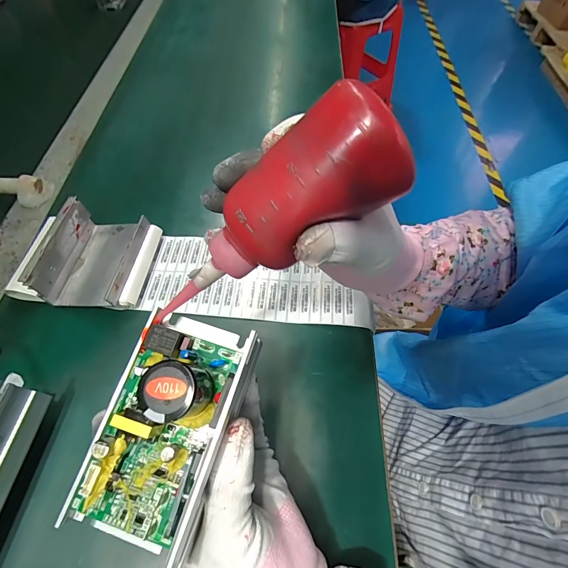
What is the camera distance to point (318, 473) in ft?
0.936

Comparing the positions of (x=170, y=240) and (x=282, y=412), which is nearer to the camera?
(x=282, y=412)

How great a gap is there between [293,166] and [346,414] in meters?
0.242

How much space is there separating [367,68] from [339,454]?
2.346 metres

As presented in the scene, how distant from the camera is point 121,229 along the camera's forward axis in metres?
0.402

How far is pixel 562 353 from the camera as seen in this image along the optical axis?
20.4cm

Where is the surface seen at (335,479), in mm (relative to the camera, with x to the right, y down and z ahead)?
(44, 166, 284)

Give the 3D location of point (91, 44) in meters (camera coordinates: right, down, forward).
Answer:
(-0.410, -0.511, 0.714)

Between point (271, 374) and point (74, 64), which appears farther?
point (74, 64)

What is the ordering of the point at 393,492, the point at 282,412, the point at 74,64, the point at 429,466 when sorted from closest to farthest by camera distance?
the point at 282,412 → the point at 429,466 → the point at 393,492 → the point at 74,64

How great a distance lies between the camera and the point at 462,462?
12.11 inches

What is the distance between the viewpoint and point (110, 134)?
54.1 cm

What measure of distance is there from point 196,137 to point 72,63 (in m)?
0.397

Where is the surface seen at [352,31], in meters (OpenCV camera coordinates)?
(0.314, -1.152, 1.526)

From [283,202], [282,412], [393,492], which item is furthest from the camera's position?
[393,492]

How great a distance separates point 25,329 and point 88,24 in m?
0.777

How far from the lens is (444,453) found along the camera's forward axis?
0.338 m

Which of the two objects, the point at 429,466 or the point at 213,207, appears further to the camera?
the point at 429,466

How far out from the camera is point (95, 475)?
18.8cm

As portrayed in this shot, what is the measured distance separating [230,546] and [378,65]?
7.948ft

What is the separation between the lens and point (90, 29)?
0.743 metres

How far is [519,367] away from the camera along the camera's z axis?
0.773 feet

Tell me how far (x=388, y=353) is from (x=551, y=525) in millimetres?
313
